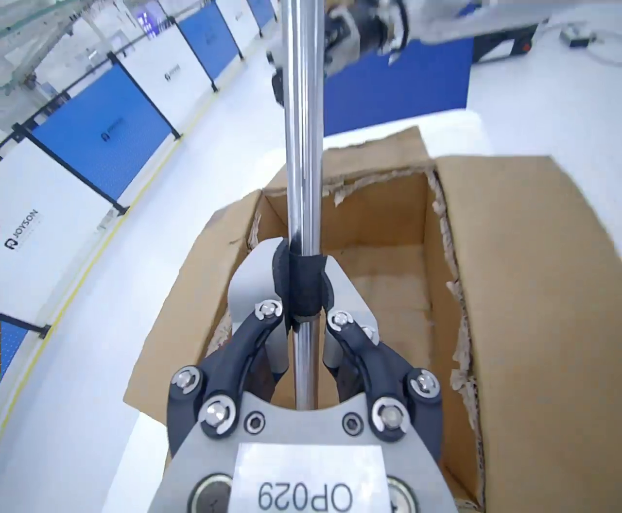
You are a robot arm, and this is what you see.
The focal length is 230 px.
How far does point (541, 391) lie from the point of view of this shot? 0.13 meters
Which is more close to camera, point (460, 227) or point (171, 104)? point (460, 227)
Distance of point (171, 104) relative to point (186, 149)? 0.93 meters
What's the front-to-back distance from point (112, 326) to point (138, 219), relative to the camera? 0.78 meters
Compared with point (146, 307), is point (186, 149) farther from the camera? yes
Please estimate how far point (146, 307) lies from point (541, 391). 1.90 meters
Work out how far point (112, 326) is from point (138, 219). 1.25 meters
